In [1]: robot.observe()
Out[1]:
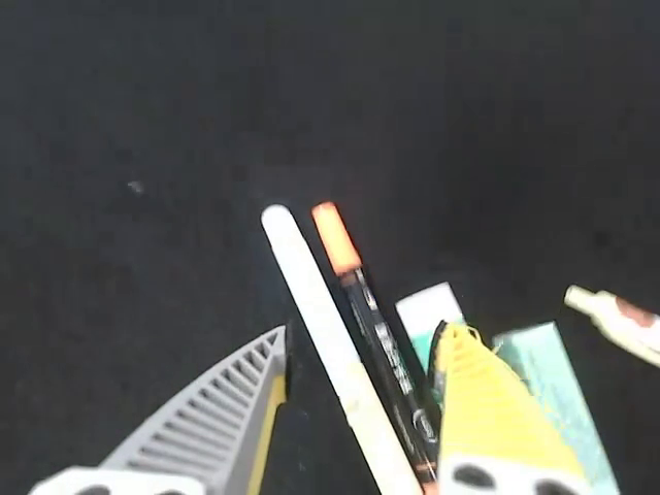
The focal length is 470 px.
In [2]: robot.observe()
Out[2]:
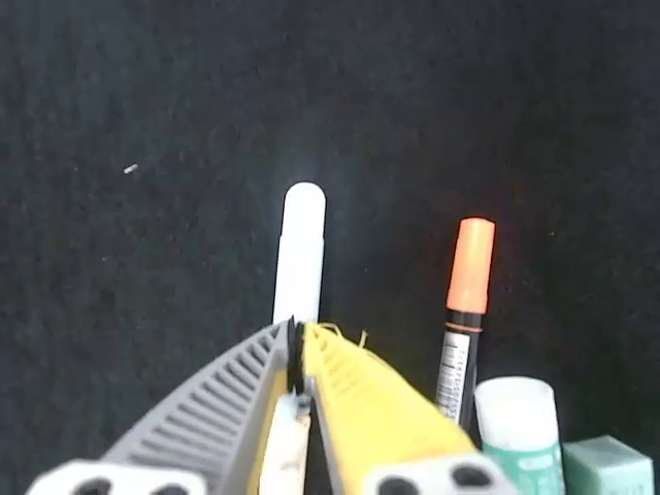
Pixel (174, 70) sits 5.4 inches from the camera.
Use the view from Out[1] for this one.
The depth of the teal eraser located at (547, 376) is 6.7 inches.
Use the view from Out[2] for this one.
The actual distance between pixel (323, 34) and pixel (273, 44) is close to 0.6 inches.
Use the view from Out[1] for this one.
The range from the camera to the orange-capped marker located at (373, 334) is 6.7 inches.
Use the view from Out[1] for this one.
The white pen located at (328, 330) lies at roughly 6.6 inches from the camera.
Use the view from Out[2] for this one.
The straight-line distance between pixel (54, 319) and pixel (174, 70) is 3.2 inches.
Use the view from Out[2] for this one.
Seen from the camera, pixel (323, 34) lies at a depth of 5.5 inches.
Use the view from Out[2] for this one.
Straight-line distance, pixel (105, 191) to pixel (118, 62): 1.5 inches.
